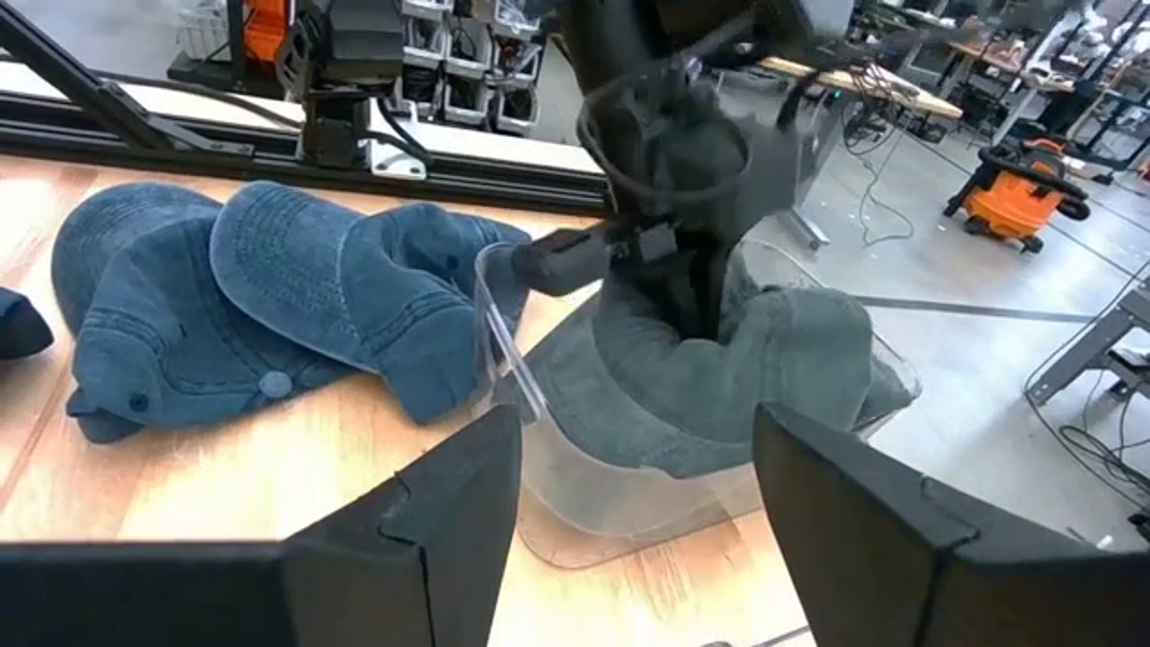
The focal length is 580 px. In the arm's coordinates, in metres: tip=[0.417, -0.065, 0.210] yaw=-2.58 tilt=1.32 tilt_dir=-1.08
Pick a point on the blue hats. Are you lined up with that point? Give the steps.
Blue hats: at (270, 286)
Where the gripper would land if lowered vertically: below the image
Gap right in the image ≈ -0.165 m
Gap up in the image ≈ 0.223 m
Image right, in the arm's axes = (cos(yaw), sin(yaw)) = (cos(-2.58), sin(-2.58)) = (-0.846, -0.533)
Image up, in the arm's axes = (-sin(yaw), cos(yaw)) = (0.533, -0.846)
Move = gap right × image right + gap up × image up = -0.165 × (-0.846, -0.533) + 0.223 × (0.533, -0.846) = (0.258, -0.101) m
New position = tip + move = (0.417, -0.065) + (0.258, -0.101) = (0.675, -0.166) m
Length of the move = √(0.258² + (-0.101)²) = 0.277 m
Lined up (within 0.02 m)? 0.277 ≥ 0.02, so no
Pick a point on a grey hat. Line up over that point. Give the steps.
Grey hat: at (773, 389)
Where the gripper would land if lowered vertically: below the image
Gap right in the image ≈ 0.119 m
Gap up in the image ≈ 0.147 m
Image right, in the arm's axes = (cos(yaw), sin(yaw)) = (cos(-2.58), sin(-2.58)) = (-0.846, -0.533)
Image up, in the arm's axes = (-sin(yaw), cos(yaw)) = (0.533, -0.846)
Move = gap right × image right + gap up × image up = 0.119 × (-0.846, -0.533) + 0.147 × (0.533, -0.846) = (-0.022, -0.188) m
New position = tip + move = (0.417, -0.065) + (-0.022, -0.188) = (0.395, -0.253) m
Length of the move = √((-0.022)² + (-0.188)²) = 0.189 m
Already lined up (within 0.02 m)? 0.189 ≥ 0.02, so no
